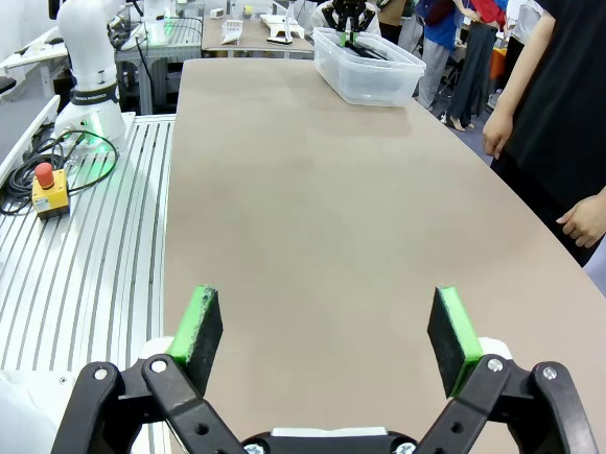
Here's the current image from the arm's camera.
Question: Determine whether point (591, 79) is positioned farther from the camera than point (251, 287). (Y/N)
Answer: Y

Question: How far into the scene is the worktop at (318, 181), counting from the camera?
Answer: Close to 0.571 metres.

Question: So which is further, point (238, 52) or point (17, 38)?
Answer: Point (17, 38), it's more distant.

